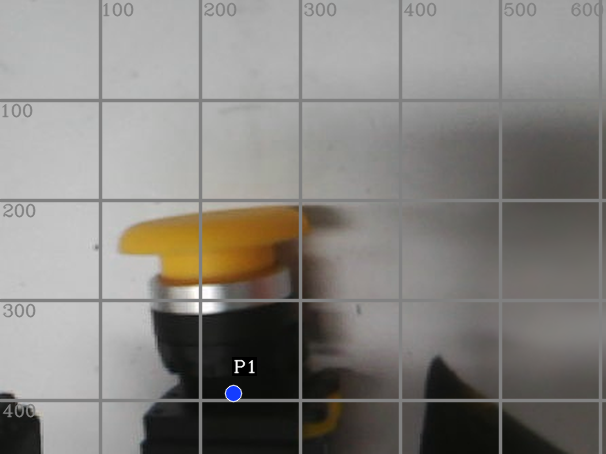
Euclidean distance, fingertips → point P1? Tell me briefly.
It's 0.6 in.

